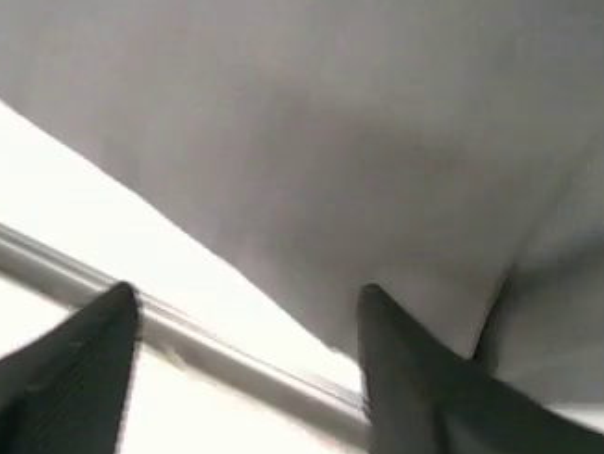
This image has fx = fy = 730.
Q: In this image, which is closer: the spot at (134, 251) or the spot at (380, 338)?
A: the spot at (380, 338)
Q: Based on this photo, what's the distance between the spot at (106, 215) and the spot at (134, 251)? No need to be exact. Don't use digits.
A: two centimetres
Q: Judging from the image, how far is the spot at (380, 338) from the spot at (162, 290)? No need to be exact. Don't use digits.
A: nineteen centimetres
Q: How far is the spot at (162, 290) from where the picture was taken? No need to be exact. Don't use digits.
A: thirty centimetres
